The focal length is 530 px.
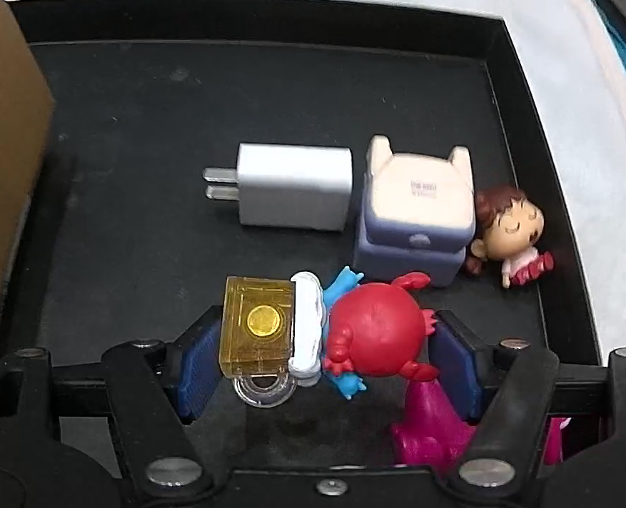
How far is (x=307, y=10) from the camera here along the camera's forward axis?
28.8 centimetres

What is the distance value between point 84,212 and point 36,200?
0.030 m

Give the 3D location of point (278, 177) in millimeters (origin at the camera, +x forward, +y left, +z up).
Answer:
(212, 14, 31)

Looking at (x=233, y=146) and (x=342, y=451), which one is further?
(x=233, y=146)

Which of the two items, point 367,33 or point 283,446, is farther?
point 367,33

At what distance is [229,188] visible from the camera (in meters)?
0.230

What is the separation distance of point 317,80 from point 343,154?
92mm

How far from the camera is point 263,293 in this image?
13.1 centimetres

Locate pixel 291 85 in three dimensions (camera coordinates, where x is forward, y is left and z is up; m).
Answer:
(0.288, 0.012, 0.094)

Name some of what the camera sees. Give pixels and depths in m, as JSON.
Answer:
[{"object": "pink toy", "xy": [427, 425], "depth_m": 0.174}, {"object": "yellow block", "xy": [259, 324], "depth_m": 0.126}, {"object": "white charger", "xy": [294, 185], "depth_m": 0.214}, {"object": "tray", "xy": [143, 219], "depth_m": 0.238}, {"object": "pale box-shaped toy", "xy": [415, 219], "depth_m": 0.197}, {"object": "small doll", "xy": [512, 234], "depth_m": 0.213}]

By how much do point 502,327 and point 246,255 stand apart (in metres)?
0.117

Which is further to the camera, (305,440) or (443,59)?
(443,59)

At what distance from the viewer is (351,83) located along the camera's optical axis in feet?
0.957

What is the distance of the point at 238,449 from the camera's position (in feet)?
0.625

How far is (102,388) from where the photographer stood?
0.292 ft

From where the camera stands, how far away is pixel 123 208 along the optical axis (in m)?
0.241

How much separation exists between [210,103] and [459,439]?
21.0cm

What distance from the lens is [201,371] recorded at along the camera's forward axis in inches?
4.29
